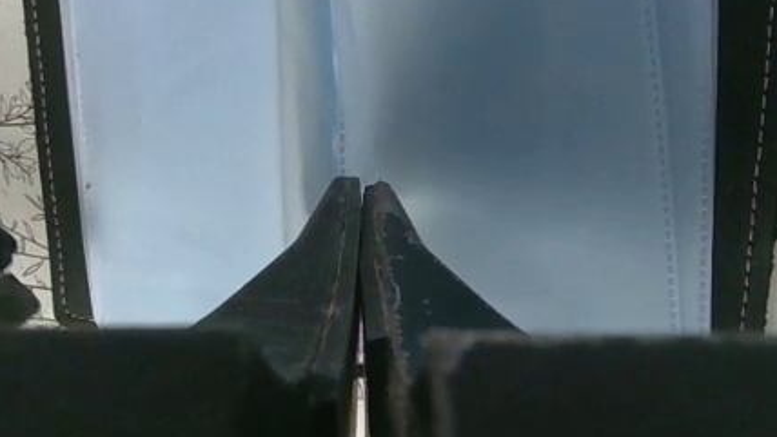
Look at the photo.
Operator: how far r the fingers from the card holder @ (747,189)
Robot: 6.8 centimeters.
